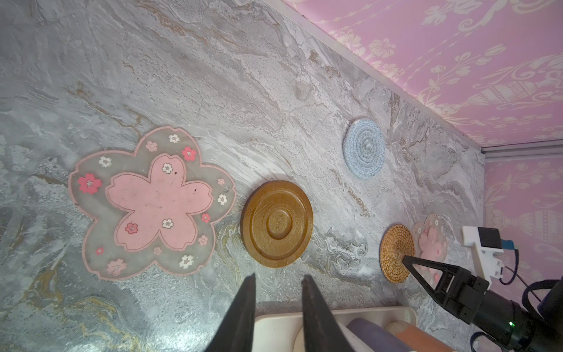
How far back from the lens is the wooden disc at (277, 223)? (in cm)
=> 27.4 cm.
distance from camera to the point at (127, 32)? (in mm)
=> 208 mm.
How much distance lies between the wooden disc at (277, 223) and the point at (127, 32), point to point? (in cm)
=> 26.6 cm.
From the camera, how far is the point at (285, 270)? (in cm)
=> 28.4 cm.
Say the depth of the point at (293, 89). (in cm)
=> 30.4 cm.
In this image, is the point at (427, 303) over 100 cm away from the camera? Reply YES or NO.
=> NO.
